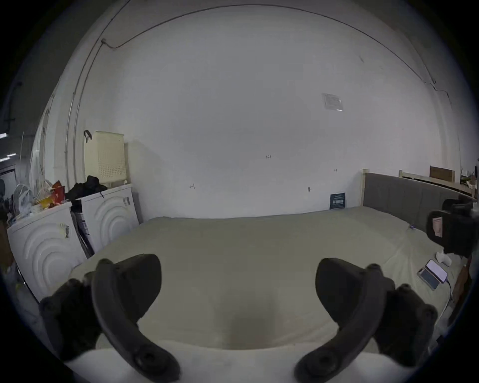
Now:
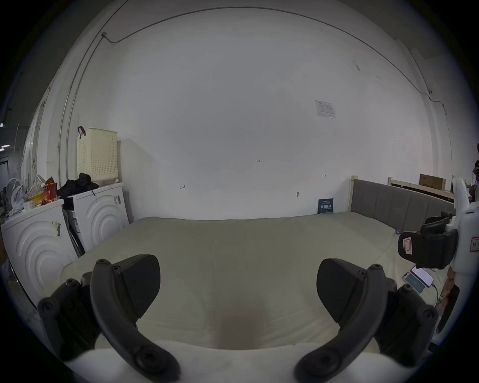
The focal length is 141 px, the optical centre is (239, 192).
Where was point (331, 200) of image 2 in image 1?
[343, 194]
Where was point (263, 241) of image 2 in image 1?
[274, 238]
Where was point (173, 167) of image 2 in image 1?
[181, 166]
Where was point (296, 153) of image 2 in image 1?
[305, 148]
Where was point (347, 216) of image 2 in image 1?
[360, 211]
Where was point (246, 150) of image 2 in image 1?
[254, 146]
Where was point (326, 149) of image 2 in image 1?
[336, 143]
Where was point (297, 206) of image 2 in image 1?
[308, 202]
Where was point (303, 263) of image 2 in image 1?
[316, 260]
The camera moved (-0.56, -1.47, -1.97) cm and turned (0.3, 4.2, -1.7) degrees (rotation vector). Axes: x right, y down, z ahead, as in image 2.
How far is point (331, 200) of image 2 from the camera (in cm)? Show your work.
Match in image 1: (343, 194)
Lens distortion: too large to triangulate
Depth by eye ≈ 115.9 cm
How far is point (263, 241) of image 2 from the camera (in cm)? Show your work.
Match in image 1: (274, 238)
Lens distortion: small
With the camera's turn undone = (274, 238) rotated by (-0.3, -4.2, 1.7) degrees = (262, 239)
Parallax in y = 239 - 241 = -2 px, too small to triangulate
Depth by eye ≈ 75.1 cm
